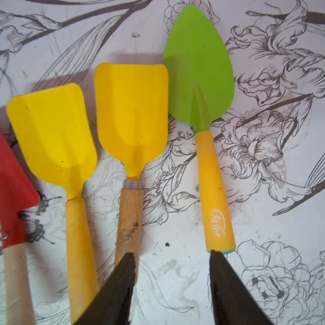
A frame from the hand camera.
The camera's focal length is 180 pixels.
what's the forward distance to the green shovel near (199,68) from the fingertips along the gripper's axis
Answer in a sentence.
The green shovel near (199,68) lies ahead of the gripper tips, along the gripper axis, by 13.5 centimeters.
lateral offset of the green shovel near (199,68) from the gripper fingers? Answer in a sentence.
The lateral shift required before the jaws line up with the green shovel near (199,68) is 2.4 centimeters right.
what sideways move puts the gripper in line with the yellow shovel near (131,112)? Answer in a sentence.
Laterally, the yellow shovel near (131,112) lies away from the gripper tips by 4.3 centimeters left.
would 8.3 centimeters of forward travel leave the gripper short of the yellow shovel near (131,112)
yes
